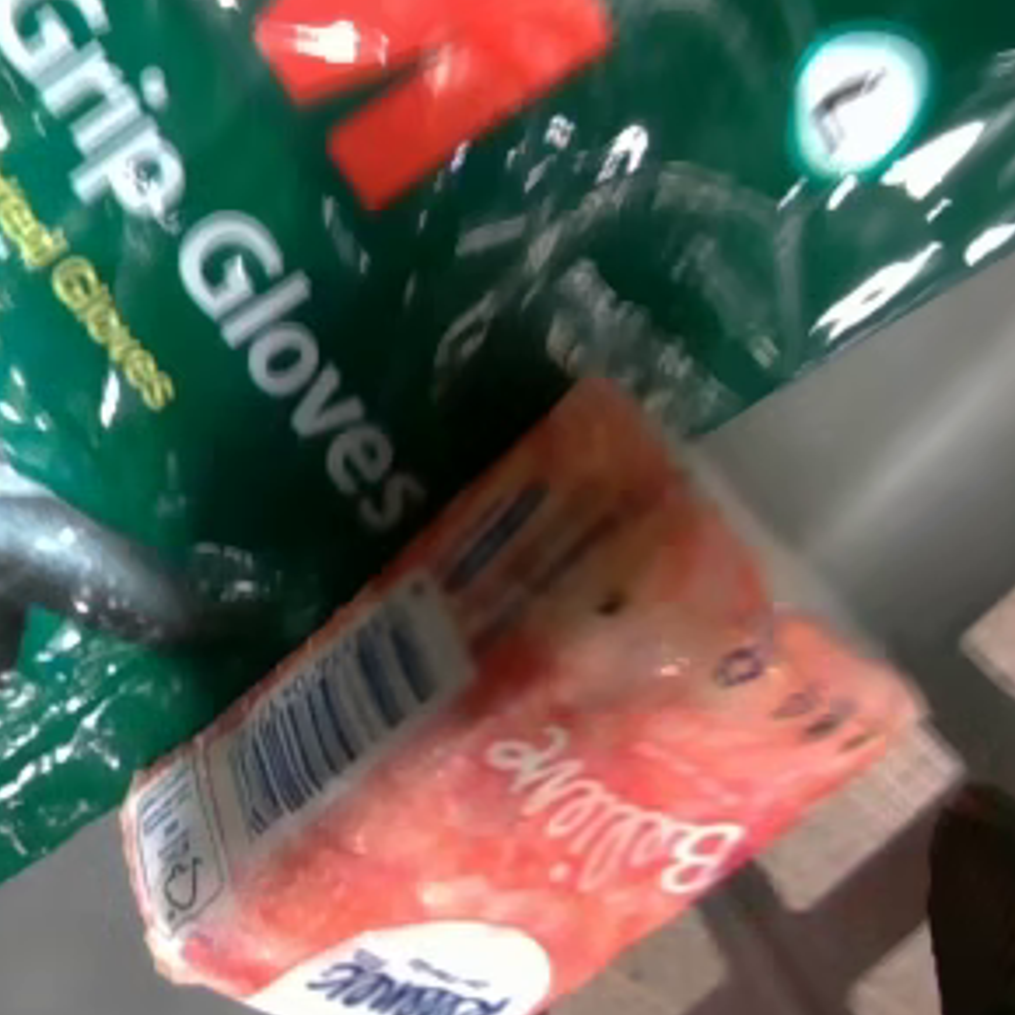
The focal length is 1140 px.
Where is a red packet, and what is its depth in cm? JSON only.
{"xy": [572, 712], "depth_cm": 10.2}
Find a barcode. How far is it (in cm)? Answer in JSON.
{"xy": [386, 670], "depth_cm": 11.1}
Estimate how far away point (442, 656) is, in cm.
10.7
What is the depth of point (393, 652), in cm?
11.1
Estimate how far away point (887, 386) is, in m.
0.13
